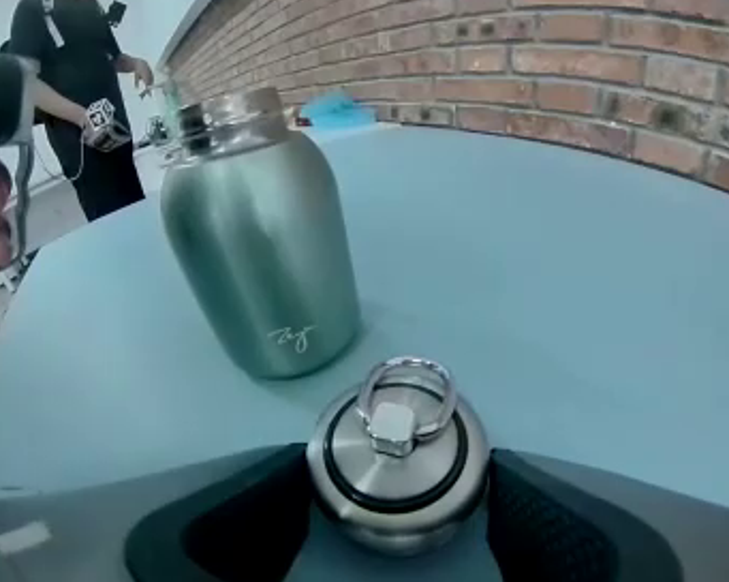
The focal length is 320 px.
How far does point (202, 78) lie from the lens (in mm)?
1864

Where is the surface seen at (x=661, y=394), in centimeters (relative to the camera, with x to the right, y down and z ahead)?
(13.3, 4.7, 10.7)

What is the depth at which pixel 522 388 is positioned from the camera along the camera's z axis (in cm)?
12.7

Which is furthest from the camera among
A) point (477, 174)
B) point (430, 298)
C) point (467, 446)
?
point (477, 174)

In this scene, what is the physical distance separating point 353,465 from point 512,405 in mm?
78

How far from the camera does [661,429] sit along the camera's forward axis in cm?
9.5

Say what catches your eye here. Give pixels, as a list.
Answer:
- person (86, 60)

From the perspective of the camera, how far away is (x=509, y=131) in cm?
53.6

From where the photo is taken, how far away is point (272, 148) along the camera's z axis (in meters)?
0.109

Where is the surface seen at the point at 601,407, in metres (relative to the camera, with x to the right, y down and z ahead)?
(0.099, 0.049, 0.111)

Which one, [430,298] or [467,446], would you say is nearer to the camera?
[467,446]

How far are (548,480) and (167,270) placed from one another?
297 mm

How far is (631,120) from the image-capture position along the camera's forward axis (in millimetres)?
359

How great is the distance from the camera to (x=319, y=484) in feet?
0.265

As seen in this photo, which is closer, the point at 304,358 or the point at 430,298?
the point at 304,358

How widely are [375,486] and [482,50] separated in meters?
0.689

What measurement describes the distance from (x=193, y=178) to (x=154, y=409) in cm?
11.3

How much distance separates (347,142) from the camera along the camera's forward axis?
2.012ft
